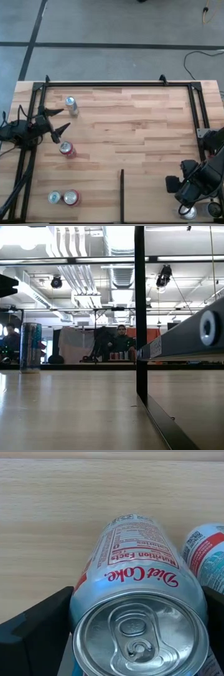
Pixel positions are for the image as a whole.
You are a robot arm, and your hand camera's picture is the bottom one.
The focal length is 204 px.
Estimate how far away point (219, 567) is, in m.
0.14
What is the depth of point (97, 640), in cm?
8.2
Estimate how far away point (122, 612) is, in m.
0.08
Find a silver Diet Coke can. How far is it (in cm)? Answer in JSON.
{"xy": [137, 607], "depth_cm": 7.7}
